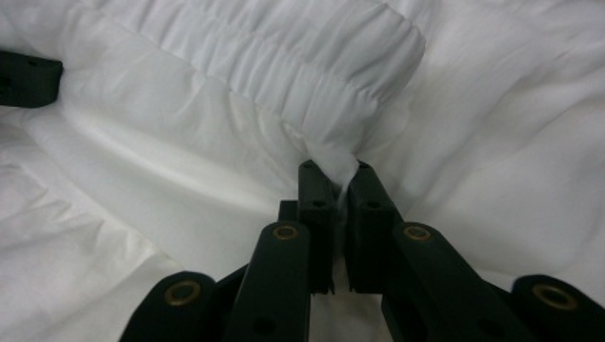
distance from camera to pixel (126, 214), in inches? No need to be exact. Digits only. 5
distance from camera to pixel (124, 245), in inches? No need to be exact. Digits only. 5
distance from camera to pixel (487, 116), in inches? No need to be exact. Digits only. 5
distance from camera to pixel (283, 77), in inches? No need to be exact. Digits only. 5
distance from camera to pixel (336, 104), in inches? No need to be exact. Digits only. 4
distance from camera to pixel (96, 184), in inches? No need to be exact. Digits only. 6
